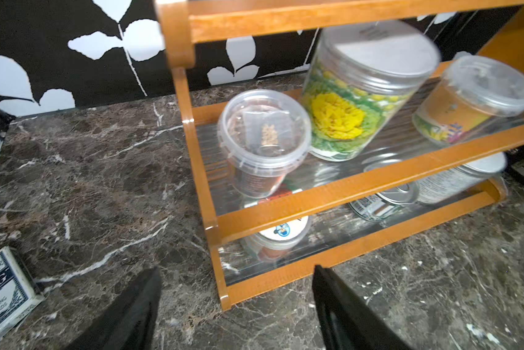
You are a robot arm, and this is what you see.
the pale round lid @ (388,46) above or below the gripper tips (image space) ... above
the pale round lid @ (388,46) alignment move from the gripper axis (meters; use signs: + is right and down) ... [0.110, -0.089]
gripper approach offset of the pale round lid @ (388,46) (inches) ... 4.2
